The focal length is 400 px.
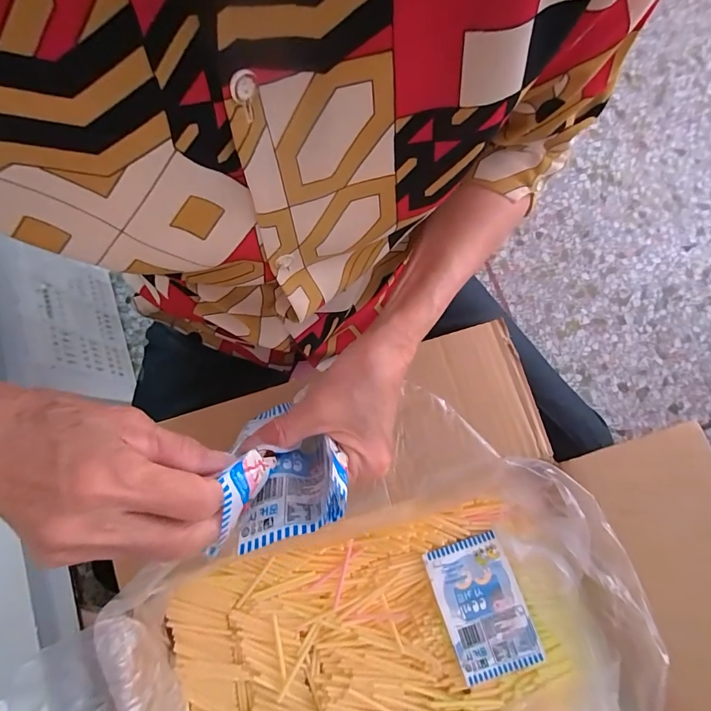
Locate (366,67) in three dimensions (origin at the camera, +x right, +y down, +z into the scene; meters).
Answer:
(0.005, -0.128, 0.176)

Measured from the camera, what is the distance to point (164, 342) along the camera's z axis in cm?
51.0

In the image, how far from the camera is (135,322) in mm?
1106

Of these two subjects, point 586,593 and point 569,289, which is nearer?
point 586,593

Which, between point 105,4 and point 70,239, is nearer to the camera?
point 105,4

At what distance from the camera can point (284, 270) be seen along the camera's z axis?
0.263 metres

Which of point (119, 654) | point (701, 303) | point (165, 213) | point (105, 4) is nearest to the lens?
point (105, 4)

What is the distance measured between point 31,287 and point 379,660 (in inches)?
36.06

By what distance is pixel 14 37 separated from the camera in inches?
5.97

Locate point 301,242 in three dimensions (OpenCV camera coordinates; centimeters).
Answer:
(-3.2, -6.8, 24.1)

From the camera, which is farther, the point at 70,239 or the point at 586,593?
the point at 586,593

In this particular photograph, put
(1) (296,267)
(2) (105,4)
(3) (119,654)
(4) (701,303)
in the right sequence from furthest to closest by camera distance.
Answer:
(4) (701,303) > (3) (119,654) > (1) (296,267) > (2) (105,4)

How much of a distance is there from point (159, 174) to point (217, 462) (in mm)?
148

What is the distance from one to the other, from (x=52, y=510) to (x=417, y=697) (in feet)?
1.131

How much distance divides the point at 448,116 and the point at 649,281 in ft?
3.811

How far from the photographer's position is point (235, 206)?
22.0 centimetres

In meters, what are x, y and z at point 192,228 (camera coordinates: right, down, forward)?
(-0.091, -0.071, 0.223)

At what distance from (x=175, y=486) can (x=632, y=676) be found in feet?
1.139

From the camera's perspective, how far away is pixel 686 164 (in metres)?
1.125

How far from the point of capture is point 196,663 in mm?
374

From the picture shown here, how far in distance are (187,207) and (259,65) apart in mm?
80

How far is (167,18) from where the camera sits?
0.157 m

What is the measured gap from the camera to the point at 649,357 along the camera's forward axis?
1.036m
